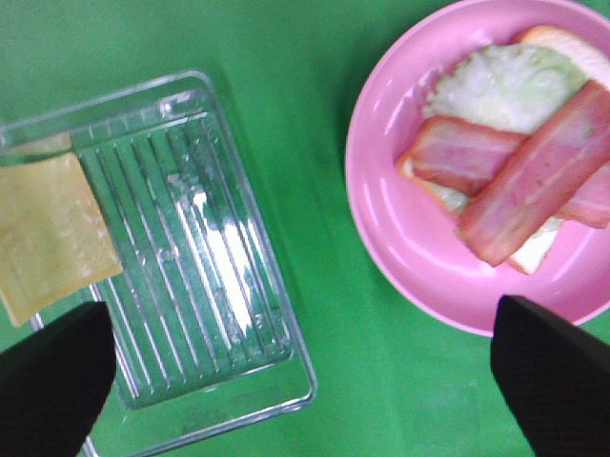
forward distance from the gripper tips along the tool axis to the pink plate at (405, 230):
7.1 in
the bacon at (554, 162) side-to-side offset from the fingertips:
6.1 in to the right
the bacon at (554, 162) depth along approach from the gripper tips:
6.8 in
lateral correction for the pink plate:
right
